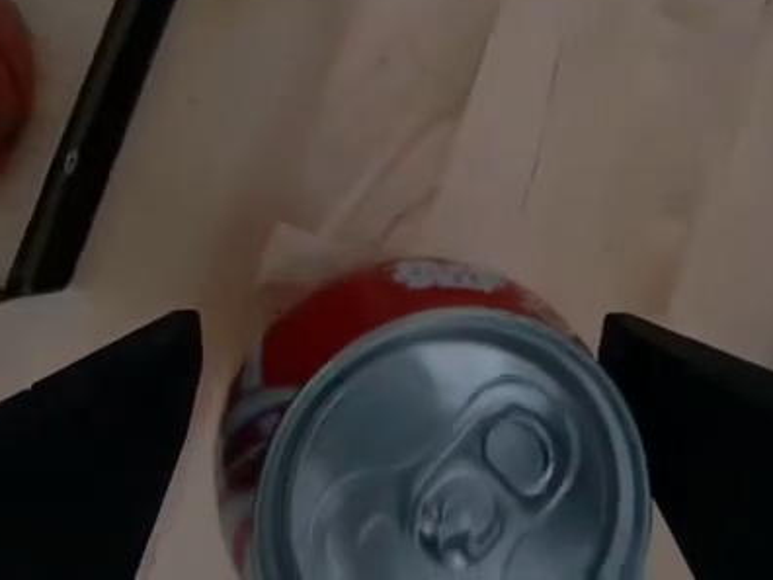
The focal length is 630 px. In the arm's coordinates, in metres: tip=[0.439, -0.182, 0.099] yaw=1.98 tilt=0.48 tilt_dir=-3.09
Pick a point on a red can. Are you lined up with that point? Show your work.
Red can: pixel (451, 444)
Spot straight below the gripper: (407, 344)
Error right in the image ≈ 0.001 m
Error up in the image ≈ -0.013 m
Image right, in the arm's axes = (cos(yaw), sin(yaw)) = (cos(1.98), sin(1.98)) = (-0.398, 0.917)
Image up, in the arm's axes = (-sin(yaw), cos(yaw)) = (-0.917, -0.398)
Move = error right × image right + error up × image up = 0.001 × (-0.398, 0.917) + (-0.013) × (-0.917, -0.398) = (0.012, 0.006) m
New position = tip + move = (0.439, -0.182) + (0.012, 0.006) = (0.451, -0.176) m
Distance to move = √(0.012² + 0.006²) = 0.013 m
Lined up (within 0.02 m)? 0.013 < 0.02, so yes
